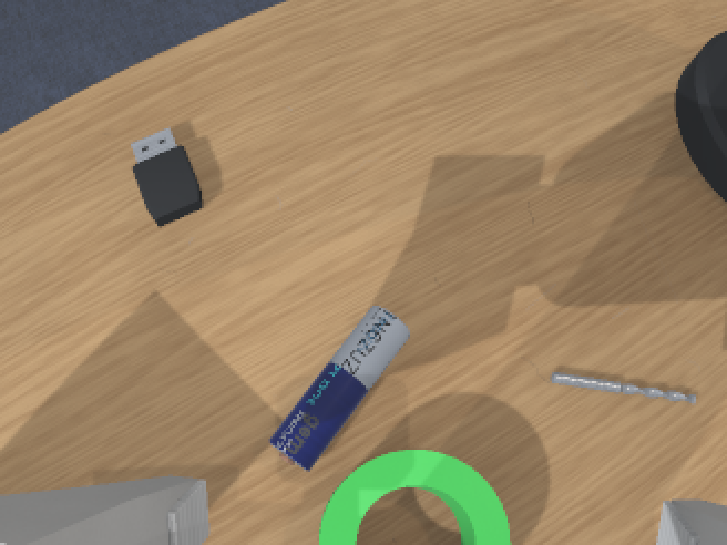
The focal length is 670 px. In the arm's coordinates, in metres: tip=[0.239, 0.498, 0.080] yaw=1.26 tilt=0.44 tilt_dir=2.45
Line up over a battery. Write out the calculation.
Battery: pixel (340, 388)
Going straight down, the gripper lands at: (401, 517)
Gap right in the picture ≈ -0.020 m
Gap up in the picture ≈ 0.034 m
Picture right, in the arm's axes = (cos(yaw), sin(yaw)) = (cos(1.26), sin(1.26)) = (0.306, 0.952)
Picture up, in the arm's axes = (-sin(yaw), cos(yaw)) = (-0.952, 0.306)
Move = gap right × picture right + gap up × picture up = -0.020 × (0.306, 0.952) + 0.034 × (-0.952, 0.306) = (-0.038, -0.009) m
Goal = tip + move = (0.239, 0.498) + (-0.038, -0.009) = (0.201, 0.489) m
Length of the move = √((-0.038)² + (-0.009)²) = 0.039 m
Already lined up (within 0.02 m)? 0.039 ≥ 0.02, so no
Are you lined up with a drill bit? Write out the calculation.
Drill bit: pixel (617, 386)
Going straight down, the gripper lands at: (401, 517)
Gap right in the picture ≈ 0.066 m
Gap up in the picture ≈ 0.042 m
Picture right, in the arm's axes = (cos(yaw), sin(yaw)) = (cos(1.26), sin(1.26)) = (0.306, 0.952)
Picture up, in the arm's axes = (-sin(yaw), cos(yaw)) = (-0.952, 0.306)
Move = gap right × picture right + gap up × picture up = 0.066 × (0.306, 0.952) + 0.042 × (-0.952, 0.306) = (-0.020, 0.076) m
Goal = tip + move = (0.239, 0.498) + (-0.020, 0.076) = (0.219, 0.574) m
Length of the move = √((-0.020)² + 0.076²) = 0.079 m
Lined up (within 0.02 m)? 0.079 ≥ 0.02, so no
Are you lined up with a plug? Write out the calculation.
Plug: pixel (165, 178)
Going straight down, the gripper lands at: (401, 517)
Gap right in the picture ≈ -0.082 m
Gap up in the picture ≈ 0.096 m
Picture right, in the arm's axes = (cos(yaw), sin(yaw)) = (cos(1.26), sin(1.26)) = (0.306, 0.952)
Picture up, in the arm's axes = (-sin(yaw), cos(yaw)) = (-0.952, 0.306)
Move = gap right × picture right + gap up × picture up = -0.082 × (0.306, 0.952) + 0.096 × (-0.952, 0.306) = (-0.116, -0.049) m
Goal = tip + move = (0.239, 0.498) + (-0.116, -0.049) = (0.123, 0.449) m
Length of the move = √((-0.116)² + (-0.049)²) = 0.126 m
Lined up (within 0.02 m)? 0.126 ≥ 0.02, so no
